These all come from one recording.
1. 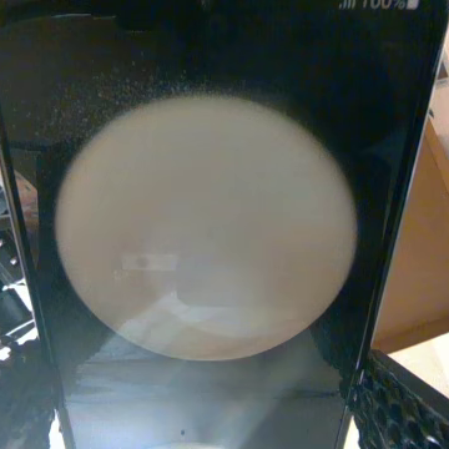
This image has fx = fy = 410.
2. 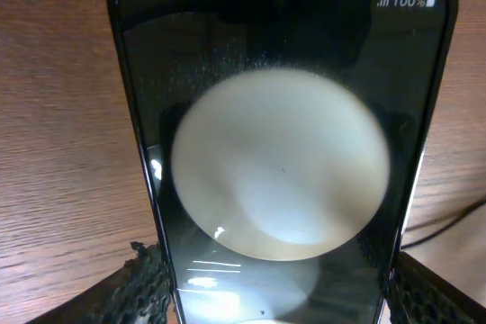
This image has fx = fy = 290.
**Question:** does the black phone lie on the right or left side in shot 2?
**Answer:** right

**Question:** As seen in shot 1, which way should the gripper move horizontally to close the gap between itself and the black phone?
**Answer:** right

